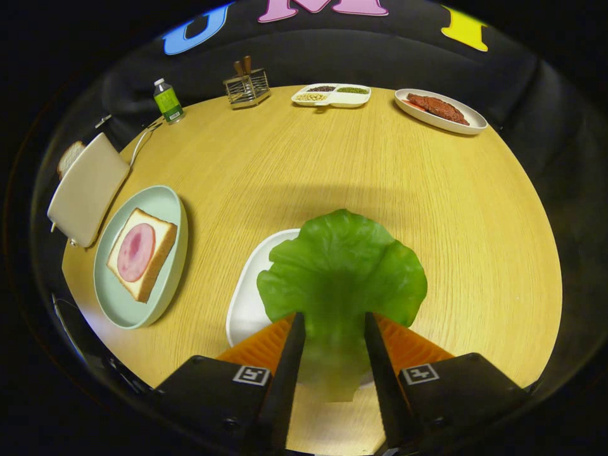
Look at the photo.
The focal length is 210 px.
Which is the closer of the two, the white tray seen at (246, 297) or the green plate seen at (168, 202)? The white tray is in front.
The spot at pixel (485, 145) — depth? Somewhere near 0.232 m.
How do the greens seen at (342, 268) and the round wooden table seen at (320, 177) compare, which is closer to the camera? The greens is the nearer one.
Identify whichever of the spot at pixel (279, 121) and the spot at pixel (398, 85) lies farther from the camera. Probably the spot at pixel (398, 85).
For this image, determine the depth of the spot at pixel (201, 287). 0.197 m from the camera.
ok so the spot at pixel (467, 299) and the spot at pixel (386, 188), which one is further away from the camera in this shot It's the spot at pixel (386, 188).
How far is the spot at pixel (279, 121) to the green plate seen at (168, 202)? I'd say 0.262 m.
